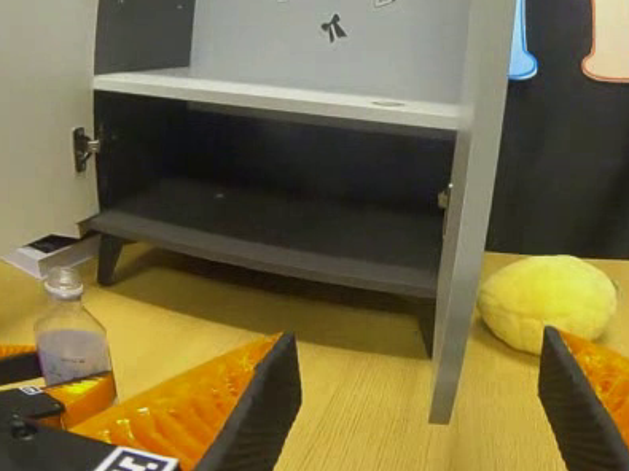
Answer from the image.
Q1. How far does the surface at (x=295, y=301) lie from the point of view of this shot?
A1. 29.1 inches

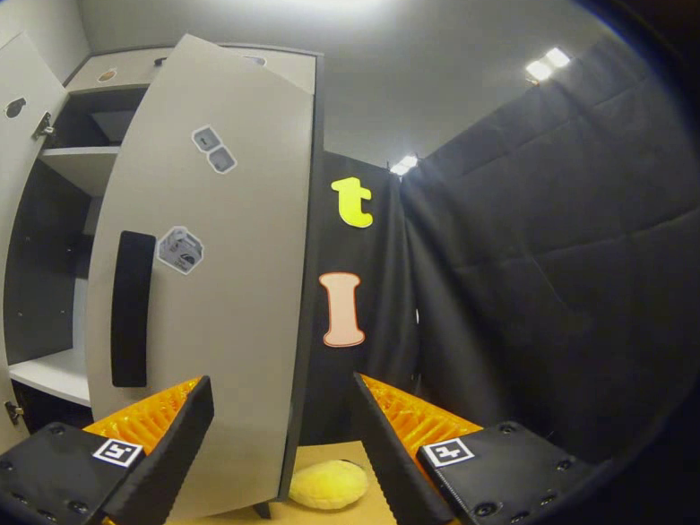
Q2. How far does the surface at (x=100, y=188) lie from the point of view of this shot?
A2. 17.0 inches

